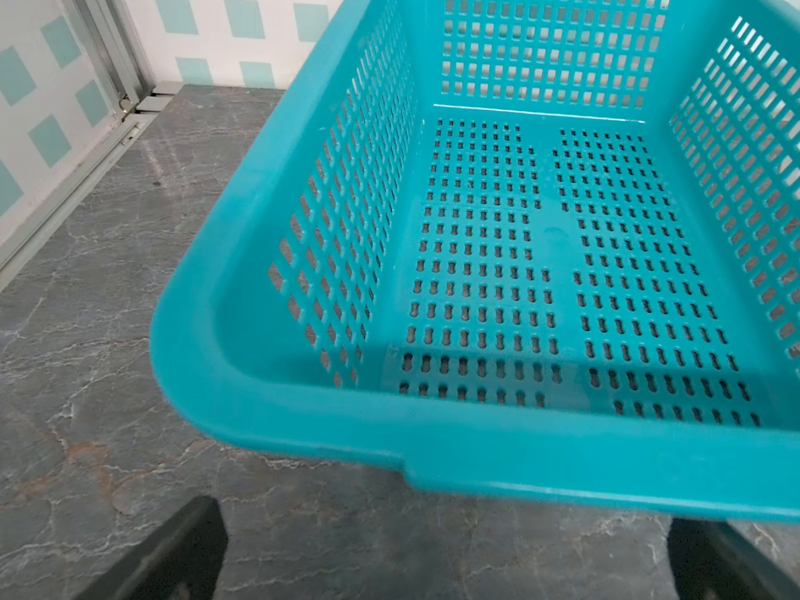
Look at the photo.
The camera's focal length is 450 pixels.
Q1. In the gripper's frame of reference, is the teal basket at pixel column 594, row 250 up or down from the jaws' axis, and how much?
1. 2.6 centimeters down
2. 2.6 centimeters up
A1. 1. 2.6 centimeters down

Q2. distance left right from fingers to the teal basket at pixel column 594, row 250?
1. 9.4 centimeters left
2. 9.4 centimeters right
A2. 2. 9.4 centimeters right

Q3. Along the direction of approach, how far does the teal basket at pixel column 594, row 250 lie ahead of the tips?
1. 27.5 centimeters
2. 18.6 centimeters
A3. 2. 18.6 centimeters

